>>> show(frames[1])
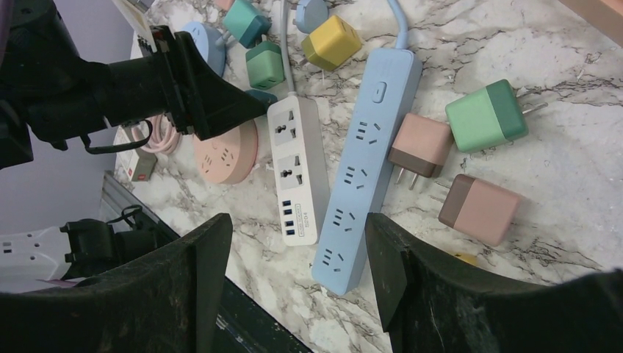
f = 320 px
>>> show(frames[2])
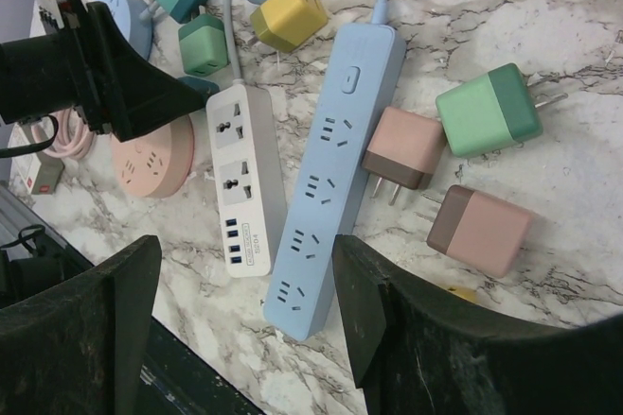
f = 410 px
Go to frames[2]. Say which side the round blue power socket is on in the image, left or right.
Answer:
left
